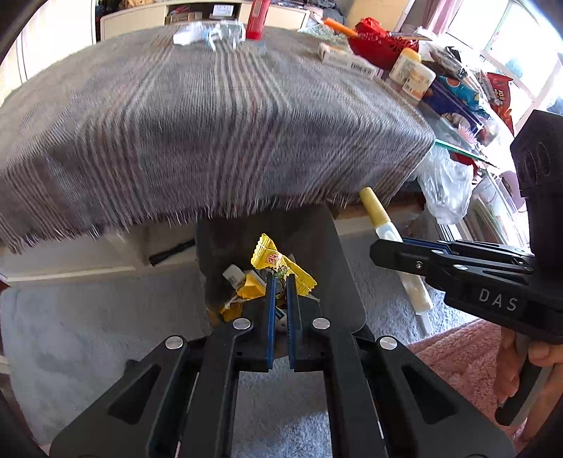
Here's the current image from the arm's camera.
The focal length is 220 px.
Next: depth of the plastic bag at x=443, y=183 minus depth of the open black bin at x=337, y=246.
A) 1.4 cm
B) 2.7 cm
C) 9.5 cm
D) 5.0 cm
D
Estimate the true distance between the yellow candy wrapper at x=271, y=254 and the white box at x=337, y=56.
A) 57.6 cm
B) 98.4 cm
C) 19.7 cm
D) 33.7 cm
D
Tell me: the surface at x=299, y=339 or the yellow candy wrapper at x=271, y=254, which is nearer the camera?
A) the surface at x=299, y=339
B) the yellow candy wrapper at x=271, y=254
A
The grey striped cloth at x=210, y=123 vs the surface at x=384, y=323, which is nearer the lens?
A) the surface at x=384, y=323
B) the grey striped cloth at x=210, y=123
B
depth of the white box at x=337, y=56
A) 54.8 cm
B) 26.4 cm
B
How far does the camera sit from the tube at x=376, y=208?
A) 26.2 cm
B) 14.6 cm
B
